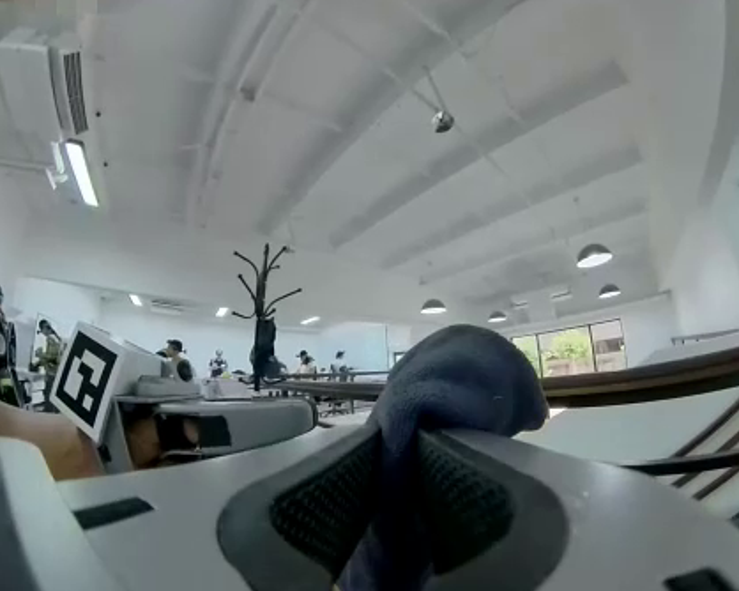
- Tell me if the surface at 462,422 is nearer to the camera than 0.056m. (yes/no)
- No
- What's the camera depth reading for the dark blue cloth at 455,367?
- Approximately 0.11m.
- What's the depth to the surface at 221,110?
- Looks like 2.64m.
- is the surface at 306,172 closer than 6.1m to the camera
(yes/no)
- Yes
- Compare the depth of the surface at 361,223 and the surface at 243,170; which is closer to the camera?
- It looks like the surface at 243,170 is nearer.
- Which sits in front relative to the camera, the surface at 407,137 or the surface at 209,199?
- The nearer one is the surface at 407,137.
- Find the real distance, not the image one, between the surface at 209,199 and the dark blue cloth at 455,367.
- roughly 5.26m
